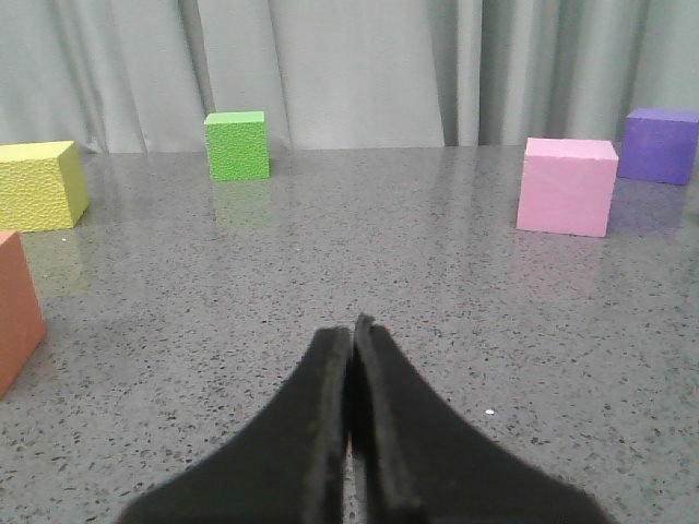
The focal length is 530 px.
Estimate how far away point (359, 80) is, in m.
0.659
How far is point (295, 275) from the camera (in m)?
0.355
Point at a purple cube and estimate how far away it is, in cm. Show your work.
Location: (659, 146)
Endpoints: (655, 181), (664, 109)
Size in the image = sqrt((664 - 655)^2 + (181 - 109)^2) = 73 px
Physical size ≈ 7.2 cm
Distance = focal length * physical size / size in the image = 530 * 7.2 / 73 = 52.3 cm
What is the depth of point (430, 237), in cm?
40.9
